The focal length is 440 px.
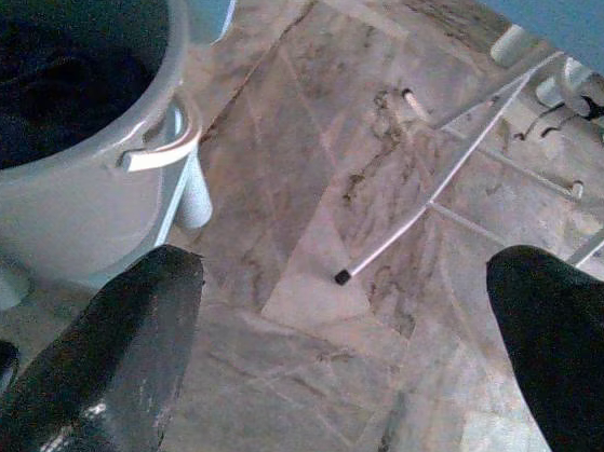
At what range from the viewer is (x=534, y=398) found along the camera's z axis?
8.3 centimetres

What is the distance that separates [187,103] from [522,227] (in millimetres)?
946

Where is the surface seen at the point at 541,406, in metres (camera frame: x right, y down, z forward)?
(0.045, 0.034, 0.080)

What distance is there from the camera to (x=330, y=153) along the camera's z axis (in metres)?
1.041

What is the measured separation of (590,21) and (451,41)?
1.194 meters

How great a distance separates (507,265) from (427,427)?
0.872 metres

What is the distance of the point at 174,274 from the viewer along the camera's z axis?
0.084 m

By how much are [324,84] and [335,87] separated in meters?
0.029

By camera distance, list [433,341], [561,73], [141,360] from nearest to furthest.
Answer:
[141,360], [561,73], [433,341]

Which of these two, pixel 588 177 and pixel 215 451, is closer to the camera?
pixel 215 451

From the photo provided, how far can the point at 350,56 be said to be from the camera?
3.895ft

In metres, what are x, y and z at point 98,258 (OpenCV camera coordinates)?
(-0.223, 0.036, 0.488)

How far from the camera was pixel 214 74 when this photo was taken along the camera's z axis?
105.3cm

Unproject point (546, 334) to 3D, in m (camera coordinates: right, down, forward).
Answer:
(0.044, 0.020, 0.077)

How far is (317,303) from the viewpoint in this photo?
891 millimetres

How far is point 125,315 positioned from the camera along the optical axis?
0.223 ft

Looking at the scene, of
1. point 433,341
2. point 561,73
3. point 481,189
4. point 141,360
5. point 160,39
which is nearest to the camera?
point 141,360

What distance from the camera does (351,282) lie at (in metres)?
0.926

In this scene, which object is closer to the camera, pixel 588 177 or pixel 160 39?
pixel 160 39

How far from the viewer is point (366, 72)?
1176 mm

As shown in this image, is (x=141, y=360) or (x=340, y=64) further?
(x=340, y=64)

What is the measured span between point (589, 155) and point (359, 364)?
3.117 feet

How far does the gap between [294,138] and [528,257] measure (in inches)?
38.32
